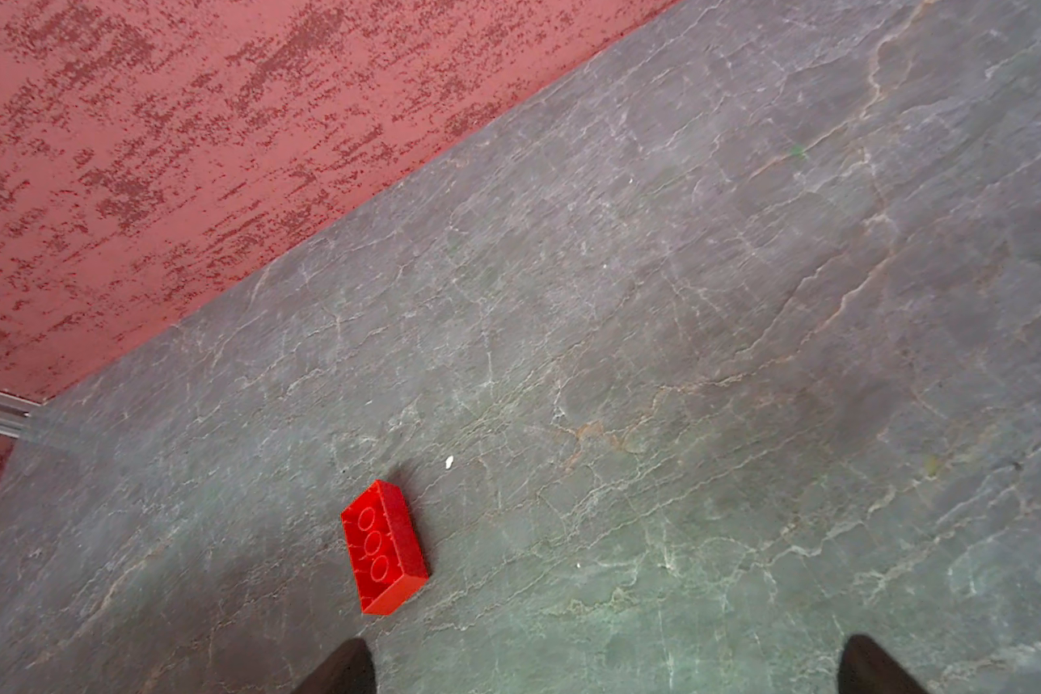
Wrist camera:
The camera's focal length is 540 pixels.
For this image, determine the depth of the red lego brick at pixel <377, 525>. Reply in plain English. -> It's about 31.8 cm away.
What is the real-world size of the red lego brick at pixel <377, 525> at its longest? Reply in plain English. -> It's about 6.9 cm long.
